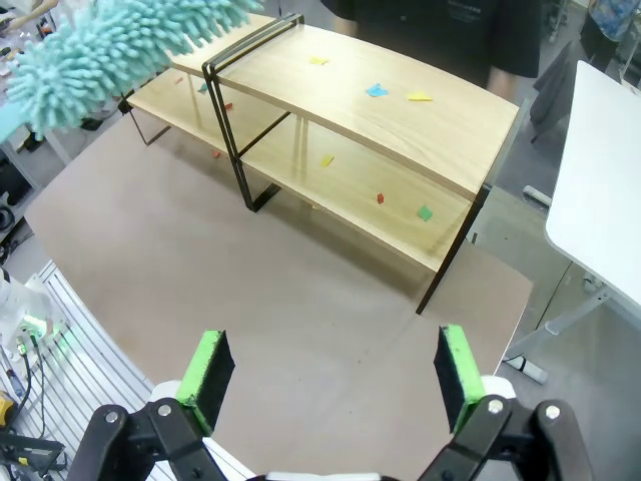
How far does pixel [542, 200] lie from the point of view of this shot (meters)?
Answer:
Its depth is about 1.783m.
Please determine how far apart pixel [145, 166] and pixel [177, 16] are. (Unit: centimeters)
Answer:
About 66.0cm.
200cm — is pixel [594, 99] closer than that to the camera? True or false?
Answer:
true
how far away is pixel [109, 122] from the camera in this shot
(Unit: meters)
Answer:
It's roughly 2.245m from the lens.
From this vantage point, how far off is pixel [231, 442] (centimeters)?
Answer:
Looks like 53.4cm.
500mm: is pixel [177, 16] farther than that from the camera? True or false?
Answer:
false
